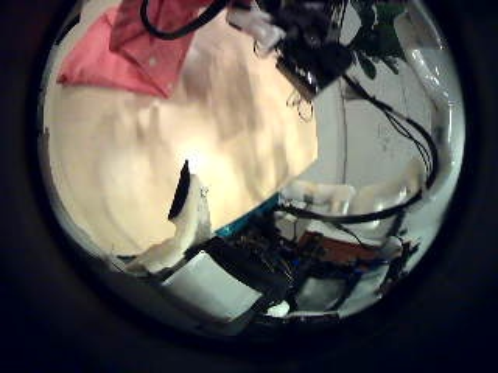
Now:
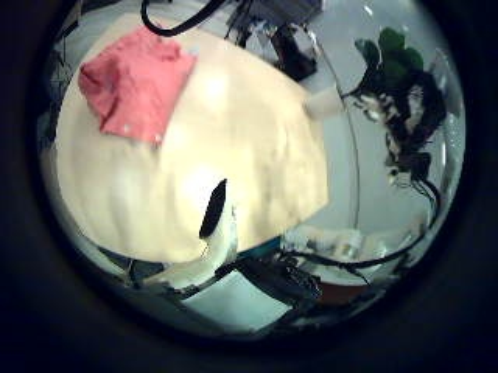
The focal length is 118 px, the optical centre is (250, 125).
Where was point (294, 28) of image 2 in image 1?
out of view
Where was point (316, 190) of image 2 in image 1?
[307, 146]
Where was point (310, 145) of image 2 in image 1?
[300, 102]
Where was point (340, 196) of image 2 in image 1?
[327, 152]
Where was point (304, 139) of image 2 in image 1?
[294, 95]
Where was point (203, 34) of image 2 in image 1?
out of view
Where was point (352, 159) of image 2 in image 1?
[339, 117]
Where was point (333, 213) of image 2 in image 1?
[322, 168]
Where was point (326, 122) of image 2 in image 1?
hidden
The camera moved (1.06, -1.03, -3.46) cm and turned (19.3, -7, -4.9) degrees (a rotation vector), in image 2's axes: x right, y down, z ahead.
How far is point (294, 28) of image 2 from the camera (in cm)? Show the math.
Match in image 1: out of view, so can't triangulate
Estimated depth ≈ 129.2 cm
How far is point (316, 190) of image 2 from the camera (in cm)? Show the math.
Match in image 1: (307, 146)
Lens distortion: too large to triangulate
Estimated depth ≈ 53.2 cm
